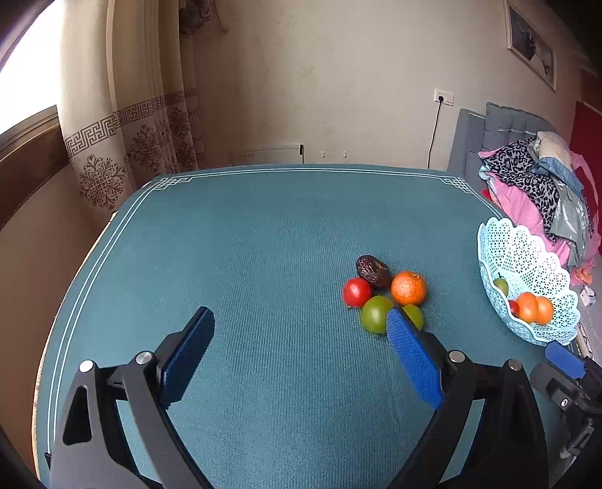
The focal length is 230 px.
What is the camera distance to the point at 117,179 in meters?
0.418

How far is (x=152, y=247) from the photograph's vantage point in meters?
0.276

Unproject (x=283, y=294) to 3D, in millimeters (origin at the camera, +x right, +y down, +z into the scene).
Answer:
(-16, 49, 236)

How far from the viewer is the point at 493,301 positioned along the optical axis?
0.590ft

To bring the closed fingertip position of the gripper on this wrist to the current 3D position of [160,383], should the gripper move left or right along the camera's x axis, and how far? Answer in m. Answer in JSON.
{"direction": "left", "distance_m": 0.046}

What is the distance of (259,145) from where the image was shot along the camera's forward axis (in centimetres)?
130.0

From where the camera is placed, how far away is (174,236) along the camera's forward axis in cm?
29.2

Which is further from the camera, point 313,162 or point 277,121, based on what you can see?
point 313,162

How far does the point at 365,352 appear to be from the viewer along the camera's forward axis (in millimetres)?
191

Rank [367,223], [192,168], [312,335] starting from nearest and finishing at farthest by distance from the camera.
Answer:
[312,335], [367,223], [192,168]

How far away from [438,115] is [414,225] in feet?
4.783

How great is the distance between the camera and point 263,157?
4.378 ft

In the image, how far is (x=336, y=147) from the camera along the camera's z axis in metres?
1.347

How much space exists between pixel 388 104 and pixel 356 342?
1.461m

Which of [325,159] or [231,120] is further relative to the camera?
[325,159]

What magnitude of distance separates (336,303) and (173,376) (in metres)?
0.186

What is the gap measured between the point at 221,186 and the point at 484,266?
0.422 meters

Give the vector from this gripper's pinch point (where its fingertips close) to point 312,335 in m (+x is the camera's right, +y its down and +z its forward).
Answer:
(0.013, 0.047, 0.073)

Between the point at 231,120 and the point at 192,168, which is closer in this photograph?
the point at 192,168

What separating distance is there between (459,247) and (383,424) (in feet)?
0.901

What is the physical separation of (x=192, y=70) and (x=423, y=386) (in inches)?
55.34

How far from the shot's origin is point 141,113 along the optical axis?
455 mm

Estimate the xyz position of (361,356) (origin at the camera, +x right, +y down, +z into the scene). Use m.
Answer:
(0.057, 0.099, 0.188)

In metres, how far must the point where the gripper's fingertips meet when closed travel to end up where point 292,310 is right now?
0.097

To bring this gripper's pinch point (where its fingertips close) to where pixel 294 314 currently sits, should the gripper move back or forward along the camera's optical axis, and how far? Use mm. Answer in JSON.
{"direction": "forward", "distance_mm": 90}

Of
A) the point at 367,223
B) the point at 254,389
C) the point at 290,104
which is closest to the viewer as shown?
the point at 254,389

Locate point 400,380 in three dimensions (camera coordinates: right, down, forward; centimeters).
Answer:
(9.2, 11.9, 16.9)
